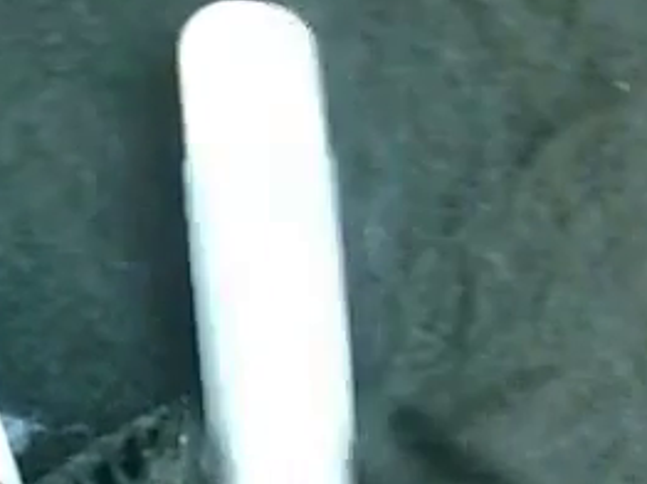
How far away does the spot at (564, 230) sit from the point where this was shot? (in cm) Number only.
15
What's the distance to the spot at (16, 176) from the camera position? (in cm) Number only.
15
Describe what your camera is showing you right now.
A long, bright white object with a rounded end stretches up from the bottom of the view. Behind it is a dark, grey-green mottled surface, and a sliver of something white shows at the lower left edge. The picture is blurry and the white areas look overexposed.
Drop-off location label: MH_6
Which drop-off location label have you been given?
The label is MH_6.
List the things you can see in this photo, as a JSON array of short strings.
["long white object with a rounded end", "dark grey-green mottled surface", "partly visible white object at the lower left edge"]
Is the gap between the camera and the spot at (569, 475) smaller than 25 cm? Write 1 for yes and 0 for no.
1
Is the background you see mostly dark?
Yes, the background is mostly dark.
I want to know how far the point at (265, 312) is from the camera. (in cm) Number only.
13
